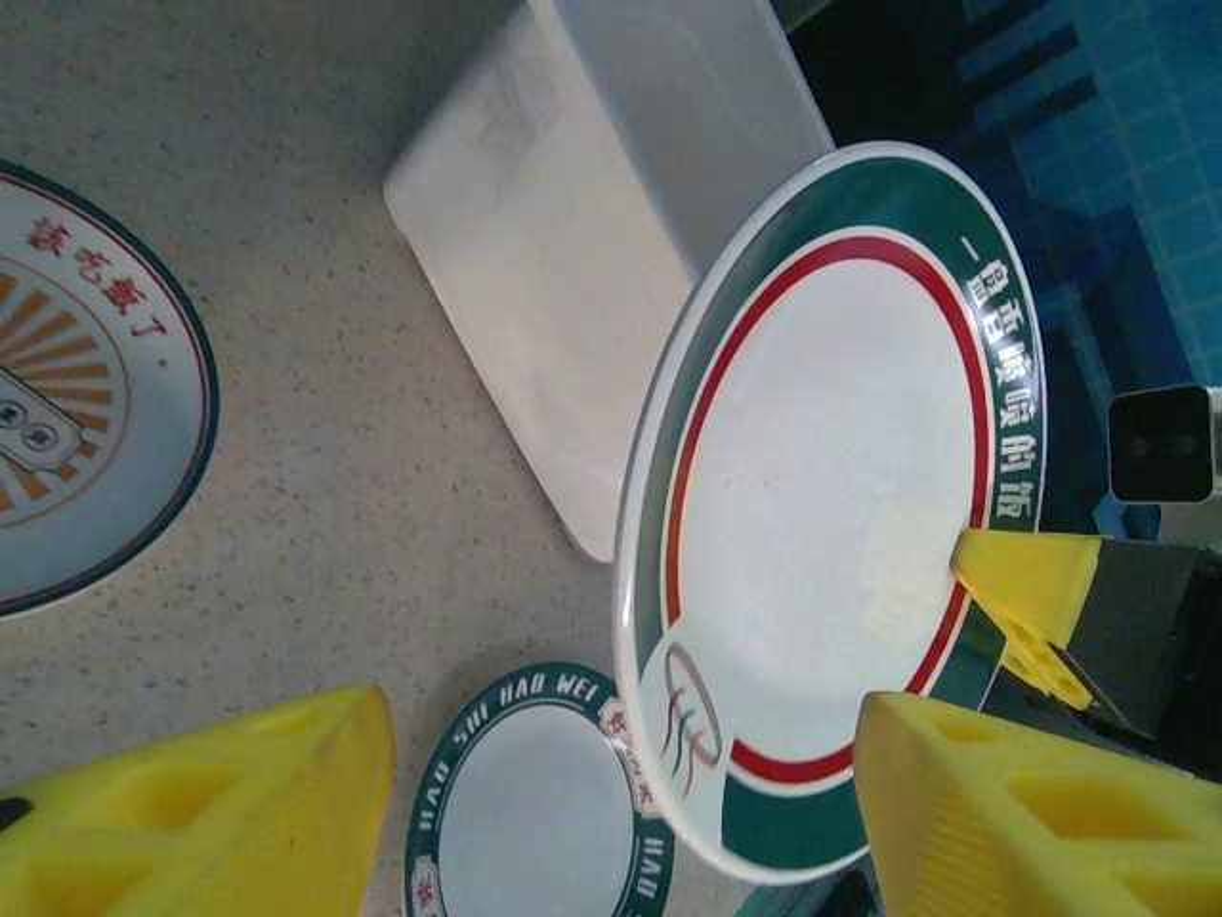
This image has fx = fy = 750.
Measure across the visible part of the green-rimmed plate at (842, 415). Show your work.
Physical span ~ 16.8 cm
Opposite edges: (729, 871), (925, 152)
Span in pixels = sqrt((925 - 729)**2 + (871 - 152)**2) = 745 px
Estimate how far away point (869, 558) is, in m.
0.21
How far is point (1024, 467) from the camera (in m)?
0.24
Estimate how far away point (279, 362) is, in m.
0.37
